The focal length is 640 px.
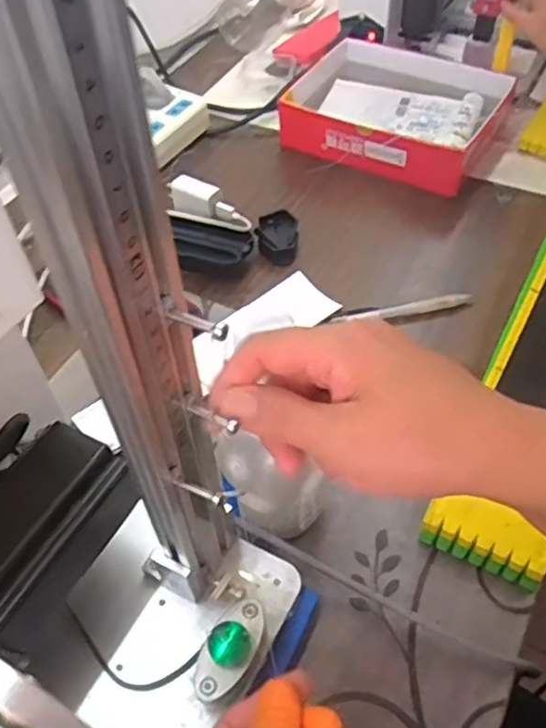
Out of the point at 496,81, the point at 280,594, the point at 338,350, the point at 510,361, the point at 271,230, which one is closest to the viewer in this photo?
the point at 338,350

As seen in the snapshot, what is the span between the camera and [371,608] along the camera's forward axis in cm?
40.1

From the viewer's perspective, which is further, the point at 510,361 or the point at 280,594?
the point at 510,361

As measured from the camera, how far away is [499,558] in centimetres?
40.1

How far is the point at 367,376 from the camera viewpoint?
0.264m

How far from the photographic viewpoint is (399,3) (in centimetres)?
75.6

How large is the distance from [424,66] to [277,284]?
0.338m

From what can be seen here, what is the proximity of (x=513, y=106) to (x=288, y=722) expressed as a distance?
2.284ft

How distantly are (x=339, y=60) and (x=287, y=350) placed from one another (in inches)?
25.06

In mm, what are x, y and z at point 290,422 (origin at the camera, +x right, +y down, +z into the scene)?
(7, 25, 271)

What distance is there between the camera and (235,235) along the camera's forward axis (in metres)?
0.613

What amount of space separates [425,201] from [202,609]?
466mm

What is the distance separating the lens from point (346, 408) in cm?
26.7

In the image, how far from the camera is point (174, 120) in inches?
27.85

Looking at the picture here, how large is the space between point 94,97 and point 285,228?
0.450 metres

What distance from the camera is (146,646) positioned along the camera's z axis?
0.373m

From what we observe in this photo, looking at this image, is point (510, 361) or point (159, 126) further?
point (159, 126)

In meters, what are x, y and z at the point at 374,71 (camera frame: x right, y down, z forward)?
(0.121, -0.347, 0.779)

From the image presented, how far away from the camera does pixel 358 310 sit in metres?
0.555

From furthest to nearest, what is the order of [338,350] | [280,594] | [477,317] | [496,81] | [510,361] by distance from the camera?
[496,81] → [477,317] → [510,361] → [280,594] → [338,350]

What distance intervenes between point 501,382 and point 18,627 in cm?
35.9

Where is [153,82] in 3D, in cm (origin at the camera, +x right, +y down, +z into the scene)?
(-13.0, -30.6, 71.1)

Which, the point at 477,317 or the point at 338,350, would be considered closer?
the point at 338,350
